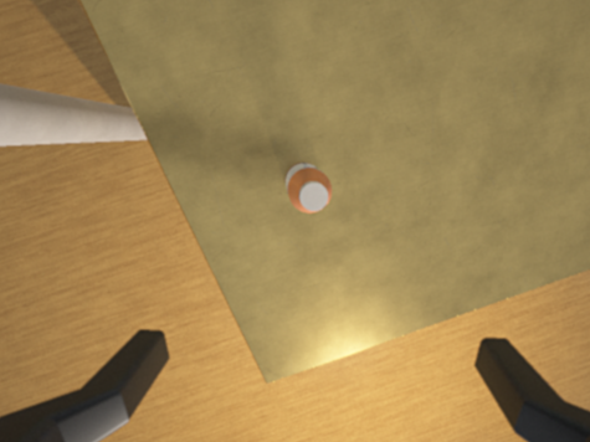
The gripper tips — how far from the bottle?
a: 23.4 centimetres b: 7.9 centimetres c: 40.3 centimetres d: 13.6 centimetres
Answer:
a
Where is pixel (163,96) left-right relative to the gripper fingers, and how far?
a: right by 19.9 centimetres b: left by 19.9 centimetres
Answer:
b
To point my fingers straight at pixel (201,22), up or down in my image?
a: down b: up
Answer:
b
Need to know: does aligning with pixel (245,6) require a leftward move of the jaws?
a: Yes b: No
Answer:
a
Measured only along the gripper's pointing direction, how far away from the fingertips is pixel (163,96)?
a: 21.3 centimetres b: 51.2 centimetres c: 79.4 centimetres d: 33.1 centimetres
Answer:
d
In the left-right direction, how far is pixel (201,22) from the fingers?
a: right by 14.5 centimetres b: left by 14.5 centimetres
Answer:
b
